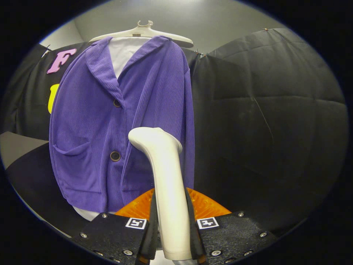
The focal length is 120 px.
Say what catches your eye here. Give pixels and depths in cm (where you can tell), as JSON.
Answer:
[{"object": "pale hanger", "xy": [143, 33]}, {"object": "white garment steamer", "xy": [165, 177], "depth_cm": 12.0}, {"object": "purple ribbed jacket", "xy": [106, 121], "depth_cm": 22.7}]

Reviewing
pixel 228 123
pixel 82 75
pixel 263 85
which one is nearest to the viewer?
pixel 82 75

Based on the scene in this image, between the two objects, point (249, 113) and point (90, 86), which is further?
point (249, 113)

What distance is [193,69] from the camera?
102.0 cm

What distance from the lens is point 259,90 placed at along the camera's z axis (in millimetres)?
458

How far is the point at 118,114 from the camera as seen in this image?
0.229 metres

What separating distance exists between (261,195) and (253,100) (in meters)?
0.528

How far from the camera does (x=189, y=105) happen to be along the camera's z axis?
288 millimetres

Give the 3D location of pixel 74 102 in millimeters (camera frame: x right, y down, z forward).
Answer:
(-242, -87, 204)

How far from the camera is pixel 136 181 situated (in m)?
0.244

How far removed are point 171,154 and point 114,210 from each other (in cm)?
26.4

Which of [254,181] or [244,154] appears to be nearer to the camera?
[254,181]

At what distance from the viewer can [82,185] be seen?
20.6 cm

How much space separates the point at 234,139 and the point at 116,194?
0.602 metres

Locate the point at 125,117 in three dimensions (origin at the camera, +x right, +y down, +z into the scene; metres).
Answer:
(-0.104, -0.036, 0.231)

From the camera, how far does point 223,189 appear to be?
1.944 feet

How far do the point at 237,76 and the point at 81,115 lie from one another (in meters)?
0.781

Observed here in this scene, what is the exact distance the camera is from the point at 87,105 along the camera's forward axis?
0.709 ft
